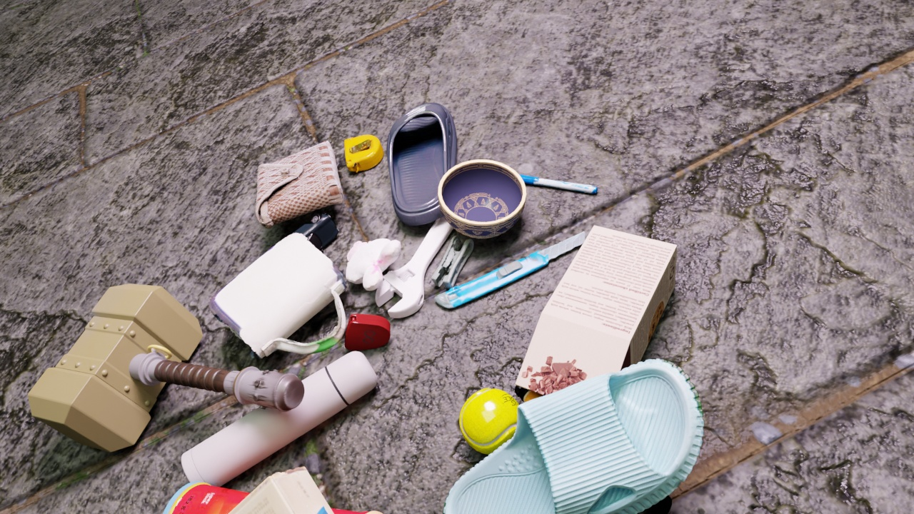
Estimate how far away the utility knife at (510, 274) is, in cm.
81.4
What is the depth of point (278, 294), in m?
0.78
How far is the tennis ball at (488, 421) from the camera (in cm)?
66.3
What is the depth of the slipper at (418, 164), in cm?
95.1
